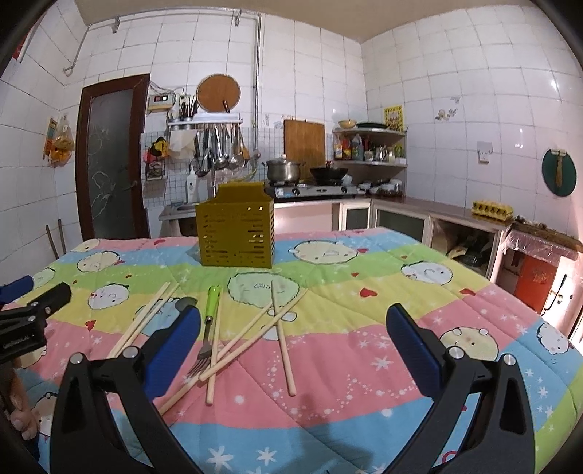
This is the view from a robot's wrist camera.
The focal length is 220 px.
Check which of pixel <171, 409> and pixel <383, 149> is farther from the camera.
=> pixel <383, 149>
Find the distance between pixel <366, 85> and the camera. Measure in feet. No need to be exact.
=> 7
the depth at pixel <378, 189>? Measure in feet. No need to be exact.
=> 6
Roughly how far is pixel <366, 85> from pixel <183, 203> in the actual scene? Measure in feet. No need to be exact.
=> 8
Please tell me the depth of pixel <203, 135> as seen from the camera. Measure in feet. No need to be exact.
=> 5
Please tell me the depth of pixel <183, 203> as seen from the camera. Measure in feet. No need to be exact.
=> 5
